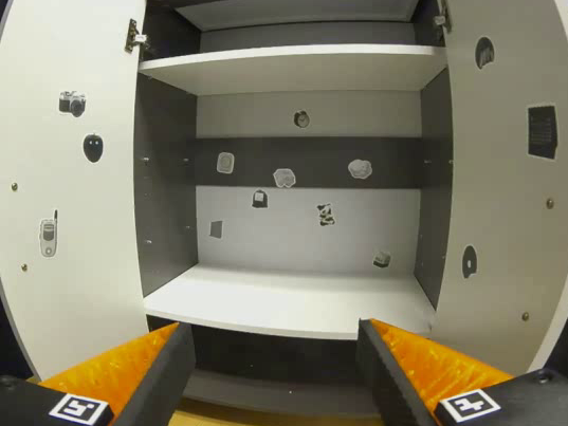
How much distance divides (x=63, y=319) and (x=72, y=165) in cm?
20.7

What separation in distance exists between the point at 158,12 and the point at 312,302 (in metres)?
0.625

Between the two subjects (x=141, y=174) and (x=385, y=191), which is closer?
(x=141, y=174)

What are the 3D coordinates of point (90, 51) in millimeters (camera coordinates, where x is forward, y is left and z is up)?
(281, 233, 218)

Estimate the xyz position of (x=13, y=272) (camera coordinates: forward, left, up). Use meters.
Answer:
(0.216, 0.262, -0.073)

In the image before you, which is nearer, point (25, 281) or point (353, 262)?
point (25, 281)

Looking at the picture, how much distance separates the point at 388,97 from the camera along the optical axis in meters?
0.589

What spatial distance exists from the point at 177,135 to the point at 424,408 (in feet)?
1.973

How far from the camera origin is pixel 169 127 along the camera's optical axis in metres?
0.536

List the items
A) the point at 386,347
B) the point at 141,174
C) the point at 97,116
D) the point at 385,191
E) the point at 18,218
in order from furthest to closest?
the point at 385,191
the point at 141,174
the point at 97,116
the point at 18,218
the point at 386,347

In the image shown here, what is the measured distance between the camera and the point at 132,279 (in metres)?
0.422

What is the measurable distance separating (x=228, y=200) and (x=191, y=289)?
0.238 m

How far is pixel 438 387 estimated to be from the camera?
0.081 meters

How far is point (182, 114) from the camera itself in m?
0.579

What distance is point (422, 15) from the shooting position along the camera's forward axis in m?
0.393

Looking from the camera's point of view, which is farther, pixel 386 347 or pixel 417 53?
pixel 417 53

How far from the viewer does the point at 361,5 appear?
0.436m

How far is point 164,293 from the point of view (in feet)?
1.708

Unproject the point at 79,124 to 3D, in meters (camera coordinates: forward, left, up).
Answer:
(0.299, 0.236, 0.113)

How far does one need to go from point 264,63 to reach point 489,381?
461mm

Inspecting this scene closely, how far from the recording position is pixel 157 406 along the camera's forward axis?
85mm

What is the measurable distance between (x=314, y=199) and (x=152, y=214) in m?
0.326

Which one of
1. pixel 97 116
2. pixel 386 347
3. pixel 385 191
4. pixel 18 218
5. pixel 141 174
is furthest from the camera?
pixel 385 191
